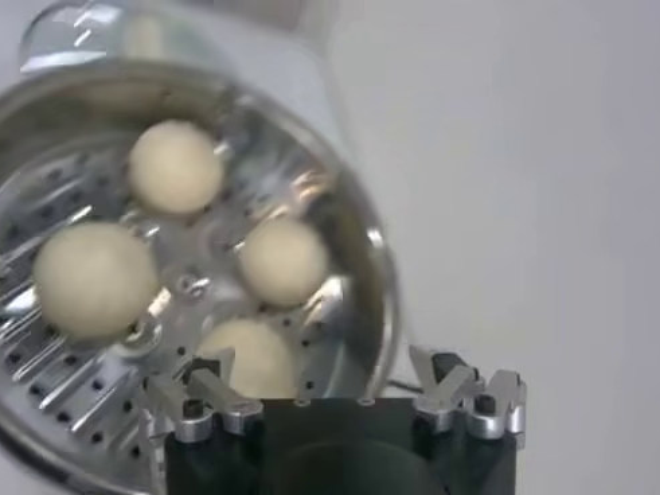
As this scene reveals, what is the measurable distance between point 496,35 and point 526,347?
354 millimetres

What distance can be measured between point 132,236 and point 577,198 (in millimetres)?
401

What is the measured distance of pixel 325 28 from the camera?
2.778ft

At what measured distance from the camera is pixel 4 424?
0.699 ft

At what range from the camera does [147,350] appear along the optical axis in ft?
0.998

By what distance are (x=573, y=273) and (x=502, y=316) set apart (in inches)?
3.68

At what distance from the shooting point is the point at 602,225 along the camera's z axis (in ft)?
1.377

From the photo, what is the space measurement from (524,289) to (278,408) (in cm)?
39.1

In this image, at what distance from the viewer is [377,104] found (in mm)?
710

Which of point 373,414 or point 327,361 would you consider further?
point 327,361

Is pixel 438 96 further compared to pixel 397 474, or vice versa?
pixel 438 96

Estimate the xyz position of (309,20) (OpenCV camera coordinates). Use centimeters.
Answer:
(-4.0, -43.7, 86.1)

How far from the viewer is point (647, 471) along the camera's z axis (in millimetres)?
384

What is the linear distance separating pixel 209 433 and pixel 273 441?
0.071 feet

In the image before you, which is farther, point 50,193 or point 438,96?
point 438,96

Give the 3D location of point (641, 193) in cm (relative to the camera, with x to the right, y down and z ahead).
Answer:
(26.6, -4.6, 39.5)

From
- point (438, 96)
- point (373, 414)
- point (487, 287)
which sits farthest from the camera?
point (438, 96)

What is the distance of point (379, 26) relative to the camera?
2.352 ft

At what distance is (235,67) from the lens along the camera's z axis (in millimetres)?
694

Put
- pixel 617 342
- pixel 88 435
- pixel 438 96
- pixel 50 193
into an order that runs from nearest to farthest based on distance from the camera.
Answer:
pixel 88 435 → pixel 50 193 → pixel 617 342 → pixel 438 96

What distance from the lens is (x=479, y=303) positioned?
1.743ft

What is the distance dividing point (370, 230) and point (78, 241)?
209mm

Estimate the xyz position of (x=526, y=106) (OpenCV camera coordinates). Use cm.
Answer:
(21.0, -15.1, 49.1)
